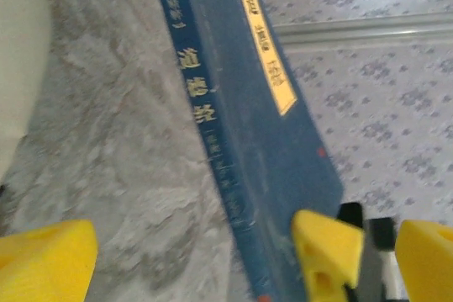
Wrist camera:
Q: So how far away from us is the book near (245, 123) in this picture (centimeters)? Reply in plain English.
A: The book near (245, 123) is at a depth of 14.0 cm.
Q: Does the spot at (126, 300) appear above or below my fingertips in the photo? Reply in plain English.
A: The spot at (126, 300) appears below the fingertips in the photo.
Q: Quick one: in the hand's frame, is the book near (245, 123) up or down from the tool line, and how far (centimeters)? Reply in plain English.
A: In the gripper's own frame, the book near (245, 123)'s up/down displacement from the approach line is 0.8 cm up.
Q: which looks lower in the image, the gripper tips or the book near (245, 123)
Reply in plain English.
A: In the image, the gripper tips appear lower than the book near (245, 123).
